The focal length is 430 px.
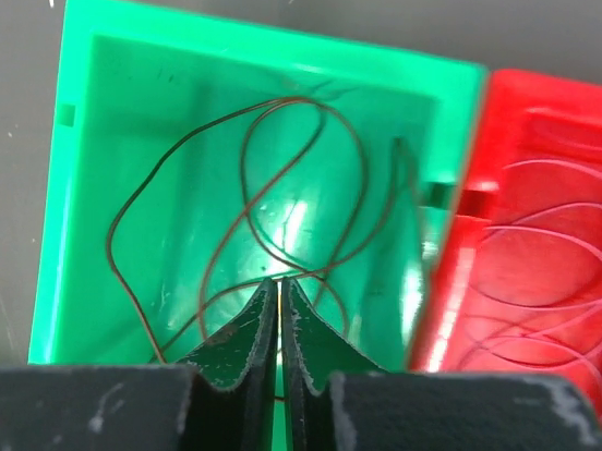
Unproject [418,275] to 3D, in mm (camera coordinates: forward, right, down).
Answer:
(119, 32, 14)

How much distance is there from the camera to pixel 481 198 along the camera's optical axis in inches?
4.45

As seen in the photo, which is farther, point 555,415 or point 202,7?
point 202,7

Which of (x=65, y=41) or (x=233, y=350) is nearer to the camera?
(x=233, y=350)

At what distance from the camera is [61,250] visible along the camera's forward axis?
0.133 metres

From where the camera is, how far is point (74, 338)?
0.486 ft

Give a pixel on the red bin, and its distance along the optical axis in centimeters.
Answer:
(508, 107), 10.9 centimeters

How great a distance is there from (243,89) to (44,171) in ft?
0.380

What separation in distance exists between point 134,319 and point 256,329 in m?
0.117

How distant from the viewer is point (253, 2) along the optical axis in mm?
191

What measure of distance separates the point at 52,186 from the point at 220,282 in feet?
0.315

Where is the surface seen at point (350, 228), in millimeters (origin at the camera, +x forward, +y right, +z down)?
(195, 22, 1)

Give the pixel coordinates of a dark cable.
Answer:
[290, 99]

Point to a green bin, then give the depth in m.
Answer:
(70, 182), 0.129 m

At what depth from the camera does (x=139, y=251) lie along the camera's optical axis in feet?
0.586

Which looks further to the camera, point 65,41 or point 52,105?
point 52,105

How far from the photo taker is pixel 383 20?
0.184 m

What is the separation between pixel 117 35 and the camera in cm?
12.0

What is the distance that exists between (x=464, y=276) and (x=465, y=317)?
87 millimetres

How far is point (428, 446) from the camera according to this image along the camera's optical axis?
0.030 meters
